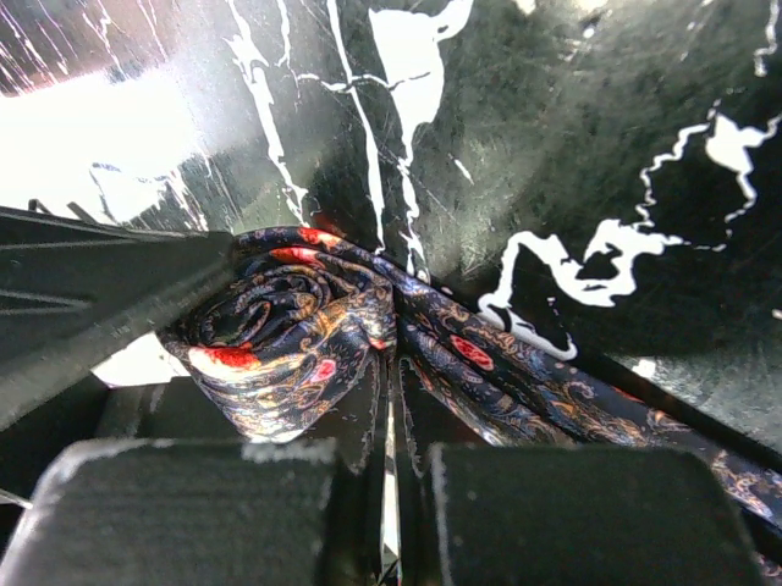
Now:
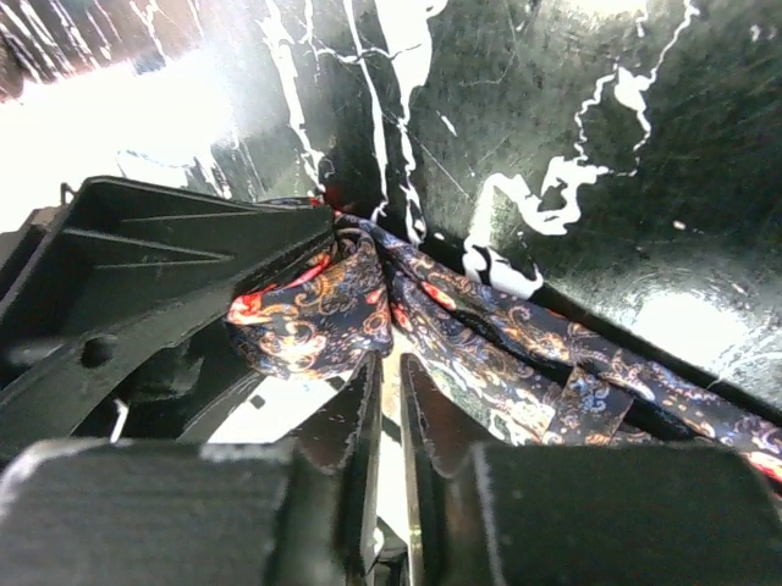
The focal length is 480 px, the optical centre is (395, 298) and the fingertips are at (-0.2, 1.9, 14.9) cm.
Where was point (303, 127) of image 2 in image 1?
[283, 160]
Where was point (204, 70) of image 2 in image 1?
[166, 90]
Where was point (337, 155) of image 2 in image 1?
[324, 193]
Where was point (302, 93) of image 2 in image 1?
[280, 122]
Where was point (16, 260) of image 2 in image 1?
out of view
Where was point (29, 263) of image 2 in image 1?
out of view
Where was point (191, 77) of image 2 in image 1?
[151, 96]
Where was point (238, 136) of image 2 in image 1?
[210, 163]
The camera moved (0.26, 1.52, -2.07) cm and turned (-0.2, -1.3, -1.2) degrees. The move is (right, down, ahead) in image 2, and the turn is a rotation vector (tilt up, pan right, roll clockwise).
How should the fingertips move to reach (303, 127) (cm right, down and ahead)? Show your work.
Same point in image 1: (283, 160)
Lens distortion: small
With the camera's turn undone = (283, 160) rotated by (0.2, 1.3, 1.2) degrees = (297, 157)
Shift in y = 157 - 127 = 30 px
Pixels from centre = 157 - 298 = -141 px
Depth = (focal length × move down - pixels from centre × move ahead) / shift = (480 × 1.52 - (-141) × (-2.07)) / 30 = (729.6 - 291.87) / 30 = 437.73 / 30 = 14.6 cm
Right of the camera = (x - centre x) × depth / focal length = (303 - 395) × 14.6 / 480 = -2.8 cm
Down from the camera = (y - centre y) × depth / focal length = (127 - 298) × 14.6 / 480 = -5.2 cm
Offset = (right, down, depth) - fingertips = (-2.8, -5.2, 14.6) - (-0.2, 1.9, 14.9) = (-2.6, -7.1, -0.3) cm
Between the fingers? no
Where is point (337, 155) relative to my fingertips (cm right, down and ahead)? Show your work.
Same point in image 1: (324, 193)
Lens distortion: small
With the camera's turn undone = (324, 193) rotated by (0.2, 1.3, 1.2) degrees = (337, 190)
Shift in y = 190 - 155 = 35 px
Pixels from centre = 190 - 298 = -108 px
Depth = (focal length × move down - pixels from centre × move ahead) / shift = (480 × 1.52 - (-108) × (-2.07)) / 35 = (729.6 - 223.56) / 35 = 506.04 / 35 = 14.5 cm
Right of the camera = (x - centre x) × depth / focal length = (337 - 395) × 14.5 / 480 = -1.8 cm
Down from the camera = (y - centre y) × depth / focal length = (155 - 298) × 14.5 / 480 = -4.3 cm
Offset = (right, down, depth) - fingertips = (-1.8, -4.3, 14.5) - (-0.2, 1.9, 14.9) = (-1.6, -6.2, -0.4) cm
Between the fingers? no
